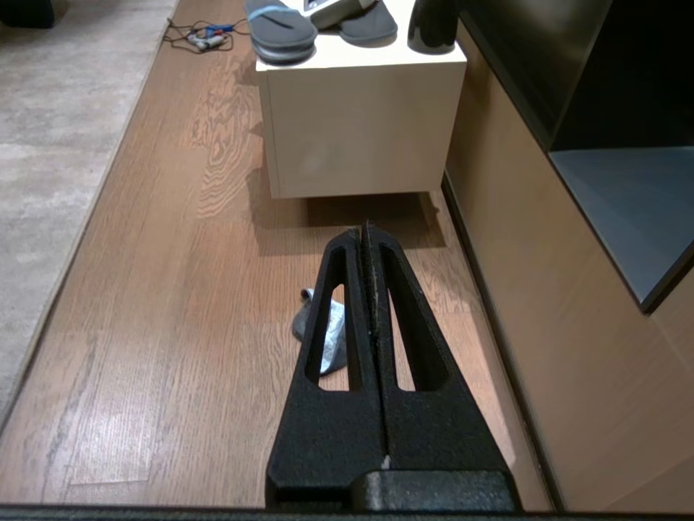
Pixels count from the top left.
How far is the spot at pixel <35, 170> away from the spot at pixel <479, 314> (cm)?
Roughly 121.7 centimeters.

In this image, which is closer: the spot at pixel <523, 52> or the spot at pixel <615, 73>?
The spot at pixel <615, 73>.

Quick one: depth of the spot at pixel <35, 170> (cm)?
Roughly 123.2 centimeters.

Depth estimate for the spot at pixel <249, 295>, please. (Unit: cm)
Roughly 97.9 centimeters.

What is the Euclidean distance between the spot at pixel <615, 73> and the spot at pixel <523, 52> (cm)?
Roughly 20.6 centimeters.

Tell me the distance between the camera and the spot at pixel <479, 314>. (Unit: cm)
Roughly 97.3 centimeters.

